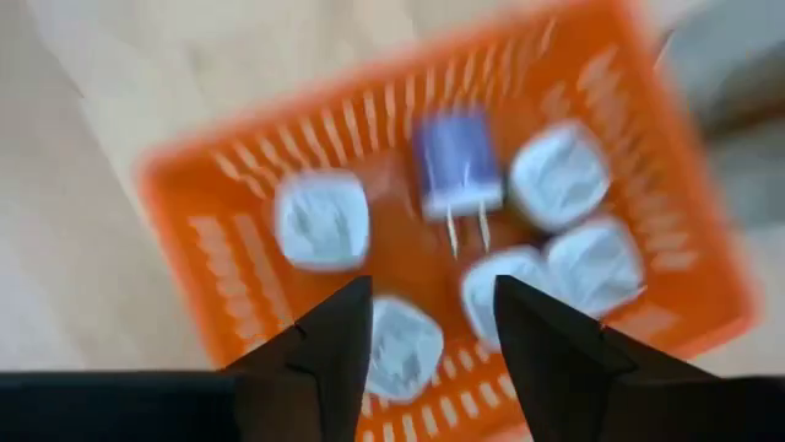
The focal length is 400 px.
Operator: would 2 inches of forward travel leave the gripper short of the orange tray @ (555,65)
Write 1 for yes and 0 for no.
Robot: 1
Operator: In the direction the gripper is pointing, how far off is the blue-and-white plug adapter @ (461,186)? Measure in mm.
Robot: 38 millimeters
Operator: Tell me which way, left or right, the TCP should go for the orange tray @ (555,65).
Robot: right
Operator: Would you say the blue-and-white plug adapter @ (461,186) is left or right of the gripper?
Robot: right
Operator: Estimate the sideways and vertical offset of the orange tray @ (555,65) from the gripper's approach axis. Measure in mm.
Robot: 49 millimeters right, 58 millimeters up
